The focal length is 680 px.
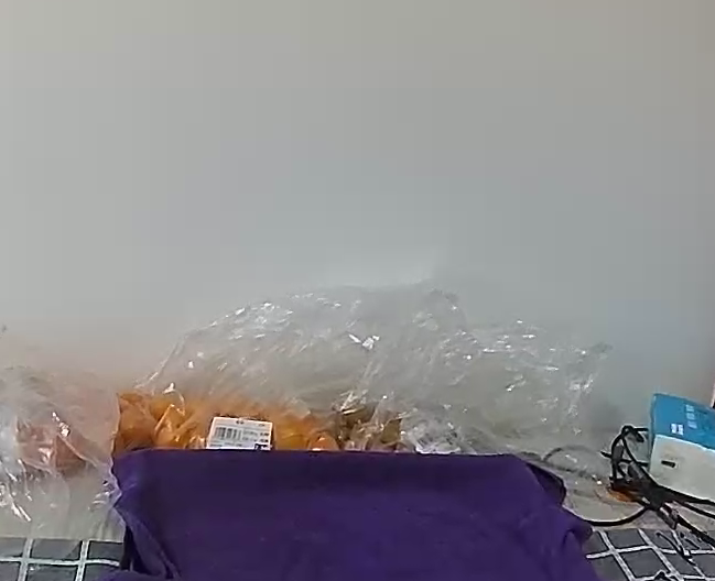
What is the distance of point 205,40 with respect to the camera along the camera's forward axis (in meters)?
0.599

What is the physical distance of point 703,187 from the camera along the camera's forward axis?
2.347 feet

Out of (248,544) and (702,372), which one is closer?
(248,544)

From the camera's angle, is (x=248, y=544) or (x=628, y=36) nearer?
(x=248, y=544)

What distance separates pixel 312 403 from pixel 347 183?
21.5 centimetres

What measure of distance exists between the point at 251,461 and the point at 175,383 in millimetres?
135

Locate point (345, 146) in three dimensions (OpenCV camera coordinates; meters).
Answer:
(-0.008, -0.139, 0.643)

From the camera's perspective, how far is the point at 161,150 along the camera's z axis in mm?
615

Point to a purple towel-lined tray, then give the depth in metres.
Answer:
[348,556], 0.465 metres

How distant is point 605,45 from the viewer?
2.170 ft

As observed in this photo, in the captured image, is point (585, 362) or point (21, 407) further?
point (585, 362)

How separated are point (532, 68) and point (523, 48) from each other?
22mm

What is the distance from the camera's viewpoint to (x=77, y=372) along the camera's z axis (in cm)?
64.5

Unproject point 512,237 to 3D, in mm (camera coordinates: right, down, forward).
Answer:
(160, -61, 691)

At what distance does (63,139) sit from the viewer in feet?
1.954

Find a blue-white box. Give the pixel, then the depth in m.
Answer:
(690, 446), 0.621 m

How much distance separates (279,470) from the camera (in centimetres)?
53.6

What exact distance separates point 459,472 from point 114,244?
0.384 m

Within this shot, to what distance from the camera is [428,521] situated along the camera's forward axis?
1.703 feet
